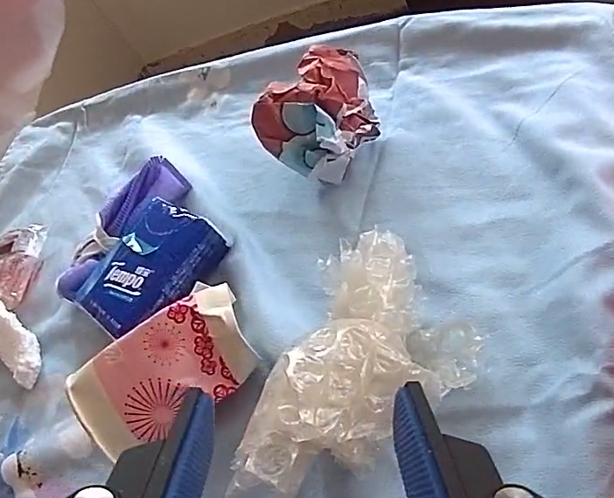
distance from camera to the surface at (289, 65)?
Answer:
13.6 in
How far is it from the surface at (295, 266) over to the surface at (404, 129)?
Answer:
3.7 in
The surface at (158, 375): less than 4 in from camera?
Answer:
no
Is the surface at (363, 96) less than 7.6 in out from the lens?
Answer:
no
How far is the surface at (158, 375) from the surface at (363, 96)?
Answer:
6.5 in
